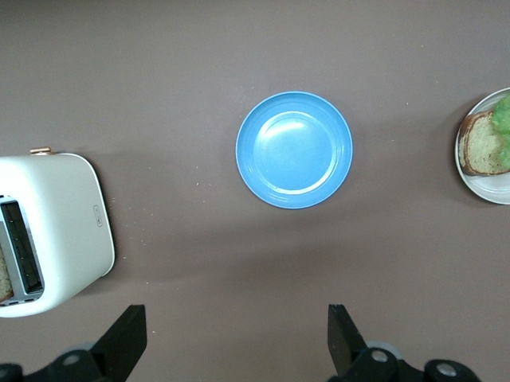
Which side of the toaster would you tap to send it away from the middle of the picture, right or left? right
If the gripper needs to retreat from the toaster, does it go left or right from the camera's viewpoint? right
